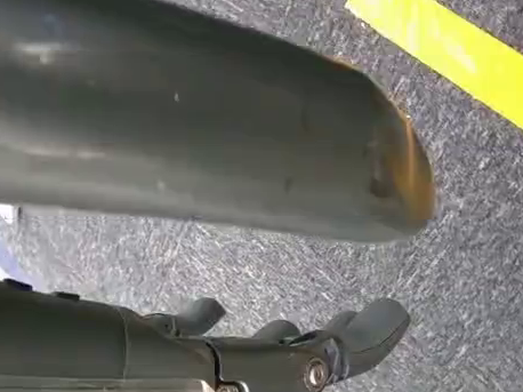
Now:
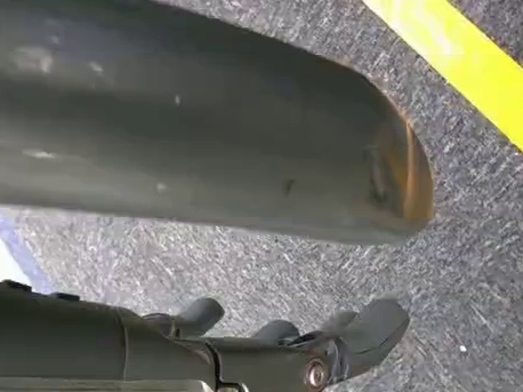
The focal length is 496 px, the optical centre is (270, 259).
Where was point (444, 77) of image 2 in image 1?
[470, 93]
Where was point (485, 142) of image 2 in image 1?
[522, 152]
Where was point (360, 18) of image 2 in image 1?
[375, 48]
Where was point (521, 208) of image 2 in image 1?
out of view
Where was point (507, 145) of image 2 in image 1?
out of view
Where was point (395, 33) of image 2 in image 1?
[414, 58]
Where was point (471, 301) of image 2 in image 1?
out of view
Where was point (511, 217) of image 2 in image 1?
out of view
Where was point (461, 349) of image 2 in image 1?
out of view
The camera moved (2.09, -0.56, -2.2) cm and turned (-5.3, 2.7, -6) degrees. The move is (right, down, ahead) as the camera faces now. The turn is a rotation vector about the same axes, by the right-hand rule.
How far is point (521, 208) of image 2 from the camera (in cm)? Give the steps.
In image 1: out of view, so can't triangulate
Depth ≈ 58.9 cm
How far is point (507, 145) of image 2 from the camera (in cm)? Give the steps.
In image 1: out of view, so can't triangulate
Depth ≈ 57.8 cm
